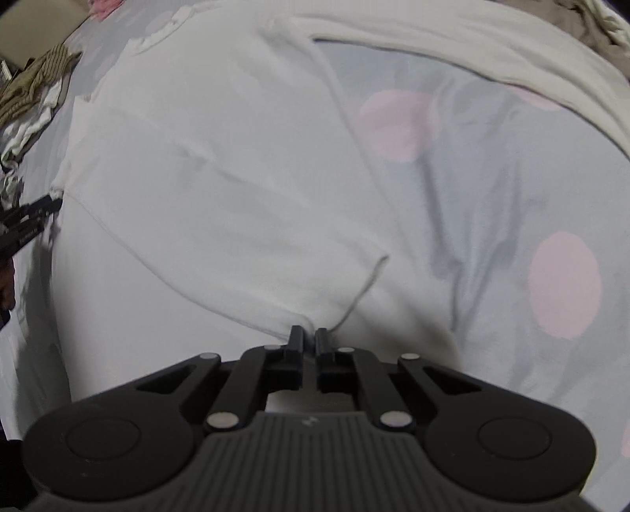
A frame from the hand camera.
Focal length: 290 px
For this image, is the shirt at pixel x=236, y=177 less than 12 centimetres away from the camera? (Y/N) N
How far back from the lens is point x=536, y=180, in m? It's about 0.176 metres away.
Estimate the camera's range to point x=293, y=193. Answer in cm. I'd estimate 22.3 centimetres.
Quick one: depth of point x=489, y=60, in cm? Maybe 19.9 centimetres.
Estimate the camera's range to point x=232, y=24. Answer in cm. Around 29.8 centimetres.
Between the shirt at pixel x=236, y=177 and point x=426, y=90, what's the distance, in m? Estimated: 0.187 metres.
